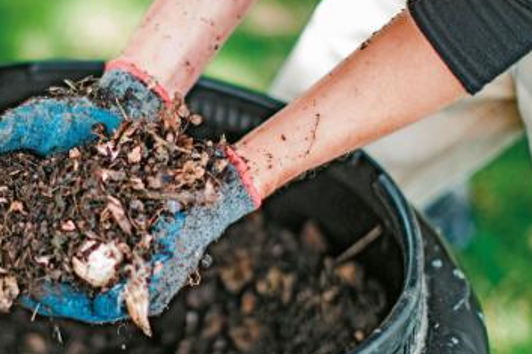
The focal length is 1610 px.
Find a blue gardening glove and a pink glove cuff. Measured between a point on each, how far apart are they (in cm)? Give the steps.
Blue gardening glove: pixel (166, 261), depth ~ 138.9 cm
Pink glove cuff: pixel (140, 77), depth ~ 151.7 cm
Gap across the image ~ 16.9 cm
Depth gap = 151.7 - 138.9 = 12.8 cm
Distance = sqrt(gap across the image**2 + depth gap**2) = sqrt(16.9**2 + 12.8**2) = 21.2 cm
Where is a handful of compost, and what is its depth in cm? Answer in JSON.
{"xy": [98, 205], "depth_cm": 140.5}
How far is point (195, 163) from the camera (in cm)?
141.9
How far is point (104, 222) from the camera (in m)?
1.391
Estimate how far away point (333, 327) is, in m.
1.738
